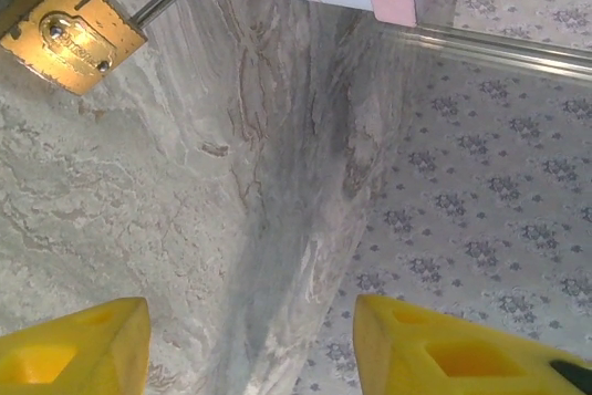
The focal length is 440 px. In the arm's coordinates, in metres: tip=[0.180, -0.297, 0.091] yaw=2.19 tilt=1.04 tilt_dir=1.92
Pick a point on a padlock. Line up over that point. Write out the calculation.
Padlock: at (64, 28)
Going straight down, the gripper lands at: (19, 191)
Offset right in the image: about 0.018 m
Offset up in the image: about 0.046 m
Image right, in the arm's axes = (cos(yaw), sin(yaw)) = (cos(2.19), sin(2.19)) = (-0.580, 0.814)
Image up, in the arm's axes = (-sin(yaw), cos(yaw)) = (-0.814, -0.580)
Move = offset right * image right + offset up * image up = 0.018 * (-0.580, 0.814) + 0.046 * (-0.814, -0.580) = (-0.048, -0.012) m
Target = tip + move = (0.180, -0.297) + (-0.048, -0.012) = (0.132, -0.309) m
Length of the move = sqrt((-0.048)^2 + (-0.012)^2) = 0.049 m
Lined up to begin with (within 0.02 m)? 0.049 >= 0.02, so no
